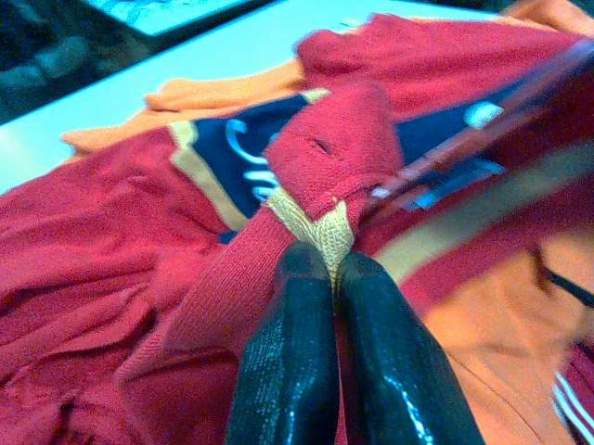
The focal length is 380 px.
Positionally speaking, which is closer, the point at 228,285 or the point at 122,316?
the point at 228,285

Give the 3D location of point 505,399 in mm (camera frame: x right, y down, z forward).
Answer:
(98, 84, 176)

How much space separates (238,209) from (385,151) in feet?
0.53

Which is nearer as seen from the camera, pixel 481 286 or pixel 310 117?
pixel 310 117

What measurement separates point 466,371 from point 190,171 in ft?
0.69

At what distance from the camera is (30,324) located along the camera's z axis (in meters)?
0.21

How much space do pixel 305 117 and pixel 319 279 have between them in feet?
0.22

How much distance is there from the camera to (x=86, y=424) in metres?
0.18

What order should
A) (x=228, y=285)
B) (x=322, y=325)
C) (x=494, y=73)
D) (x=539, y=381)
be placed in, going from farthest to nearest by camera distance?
(x=494, y=73), (x=539, y=381), (x=228, y=285), (x=322, y=325)

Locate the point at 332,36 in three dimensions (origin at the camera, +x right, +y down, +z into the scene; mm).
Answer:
(31, -172, 345)

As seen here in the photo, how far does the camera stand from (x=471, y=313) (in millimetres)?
188

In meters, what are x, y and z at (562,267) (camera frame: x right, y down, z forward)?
(0.139, 0.024, 0.196)

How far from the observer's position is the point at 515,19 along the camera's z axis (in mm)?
367

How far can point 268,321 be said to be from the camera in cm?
6.7

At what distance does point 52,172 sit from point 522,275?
0.36 meters

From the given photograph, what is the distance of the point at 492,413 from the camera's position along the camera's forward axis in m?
0.17

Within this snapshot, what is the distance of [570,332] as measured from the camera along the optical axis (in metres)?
0.19

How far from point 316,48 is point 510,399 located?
304 mm

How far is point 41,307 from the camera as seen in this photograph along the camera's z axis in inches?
8.52

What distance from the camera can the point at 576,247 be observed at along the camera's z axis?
0.20 m

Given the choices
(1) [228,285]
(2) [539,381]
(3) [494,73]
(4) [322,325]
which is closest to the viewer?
(4) [322,325]

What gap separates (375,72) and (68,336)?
0.916 feet
